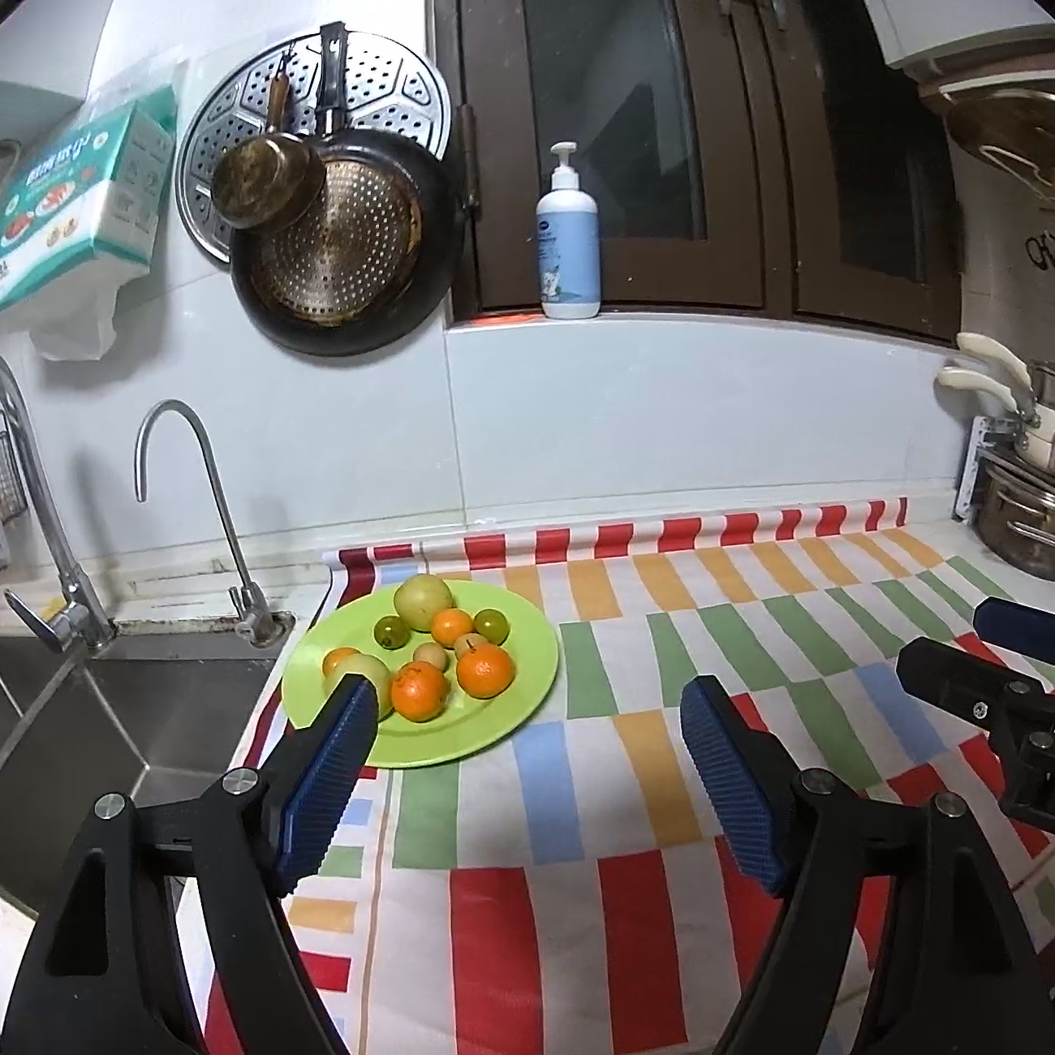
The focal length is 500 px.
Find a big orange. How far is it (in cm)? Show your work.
Position in the image: (483, 672)
Endpoints: (461, 687), (510, 656)
Apparent size = √((510 − 461)² + (687 − 656)²) = 58 px
Physical size ≈ 4.1 cm
Distance = focal length × physical size / apparent size = 500 × 4.1 / 58 = 35.3 cm
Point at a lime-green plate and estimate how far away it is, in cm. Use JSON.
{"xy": [469, 723], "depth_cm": 32.3}
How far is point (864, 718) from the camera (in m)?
0.293
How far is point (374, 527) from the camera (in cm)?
52.3
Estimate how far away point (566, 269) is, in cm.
42.3
